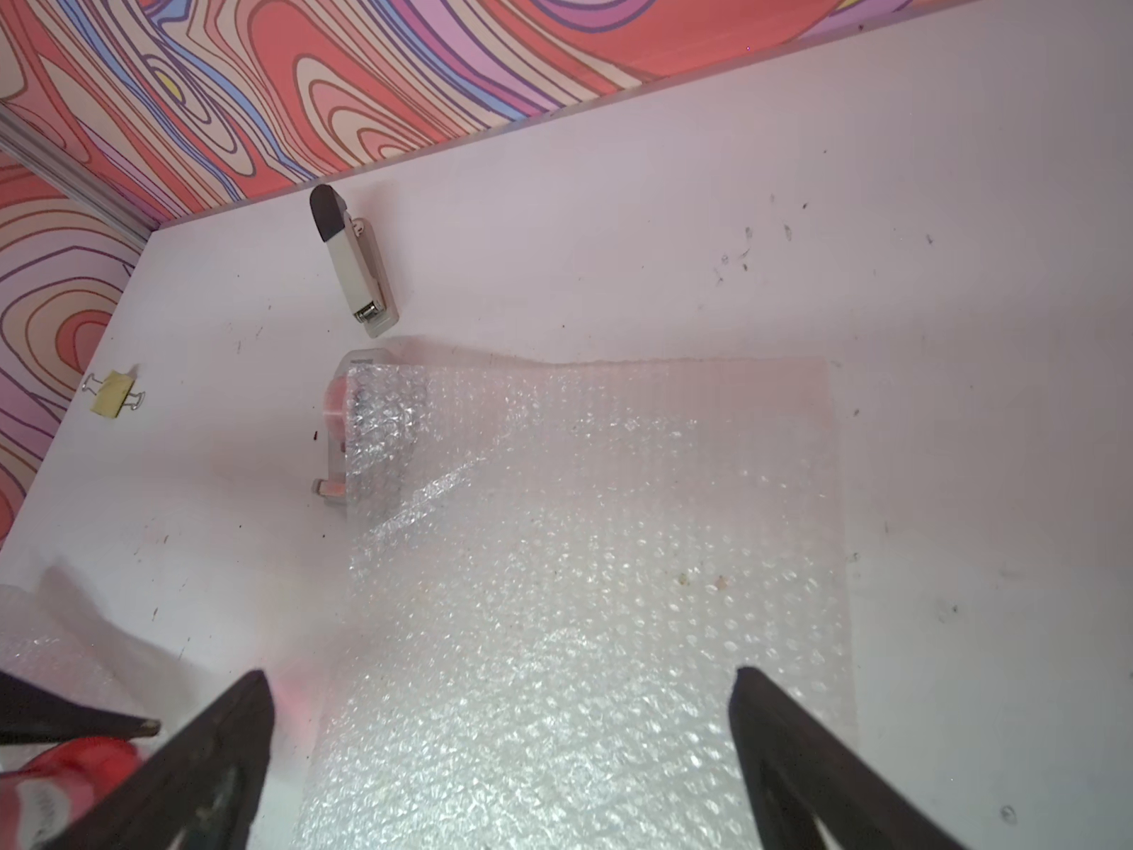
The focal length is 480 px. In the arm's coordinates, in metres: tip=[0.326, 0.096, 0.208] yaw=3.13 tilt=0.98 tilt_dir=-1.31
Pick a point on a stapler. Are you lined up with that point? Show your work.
Stapler: at (351, 265)
Where the gripper would land if lowered vertically: (644, 687)
Offset right in the picture ≈ -0.216 m
Offset up in the picture ≈ 0.314 m
Picture right, in the arm's axes = (cos(yaw), sin(yaw)) = (cos(3.13), sin(3.13)) = (-1.000, 0.012)
Picture up, in the arm's axes = (-sin(yaw), cos(yaw)) = (-0.012, -1.000)
Move = offset right × picture right + offset up × picture up = -0.216 × (-1.000, 0.012) + 0.314 × (-0.012, -1.000) = (0.212, -0.317) m
New position = tip + move = (0.326, 0.096) + (0.212, -0.317) = (0.538, -0.221) m
Distance to move = √(0.212² + (-0.317)²) = 0.381 m
Lined up (within 0.02 m)? 0.381 ≥ 0.02, so no
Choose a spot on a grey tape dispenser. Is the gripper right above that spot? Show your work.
Grey tape dispenser: at (337, 434)
Where the gripper would land if lowered vertically: (644, 687)
Offset right in the picture ≈ -0.198 m
Offset up in the picture ≈ 0.153 m
Picture right, in the arm's axes = (cos(yaw), sin(yaw)) = (cos(3.13), sin(3.13)) = (-1.000, 0.012)
Picture up, in the arm's axes = (-sin(yaw), cos(yaw)) = (-0.012, -1.000)
Move = offset right × picture right + offset up × picture up = -0.198 × (-1.000, 0.012) + 0.153 × (-0.012, -1.000) = (0.196, -0.155) m
New position = tip + move = (0.326, 0.096) + (0.196, -0.155) = (0.522, -0.059) m
Distance to move = √(0.196² + (-0.155)²) = 0.250 m
Lined up (within 0.02 m)? 0.250 ≥ 0.02, so no
